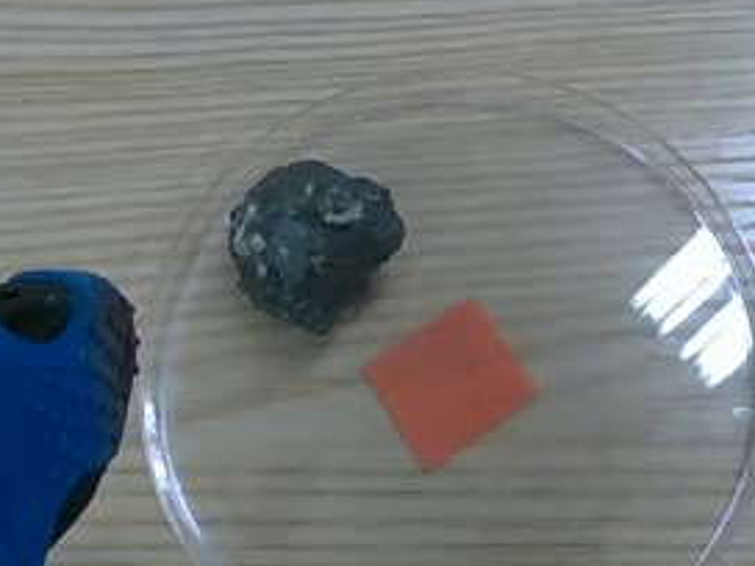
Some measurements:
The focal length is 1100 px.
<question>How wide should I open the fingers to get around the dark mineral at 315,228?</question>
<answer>2.2 cm</answer>
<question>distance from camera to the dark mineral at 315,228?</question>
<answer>15.3 cm</answer>
